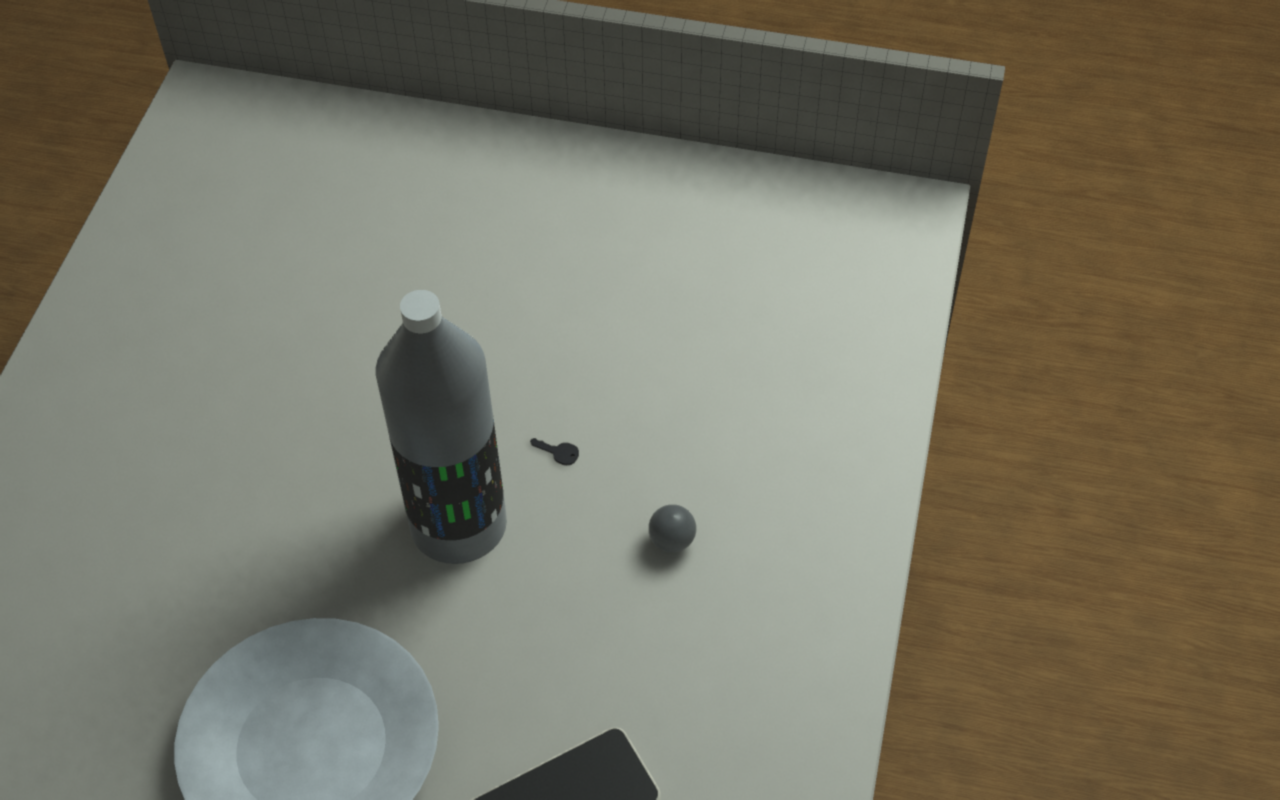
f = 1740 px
The bottle seen at 442,433 is at a depth of 1.4 m.
The distance between the camera and the plate seen at 309,718 comes out to 1.5 m.
The depth at the ball seen at 672,528 is 1.5 m.
The range from the camera to the key seen at 559,451 is 1.6 m.
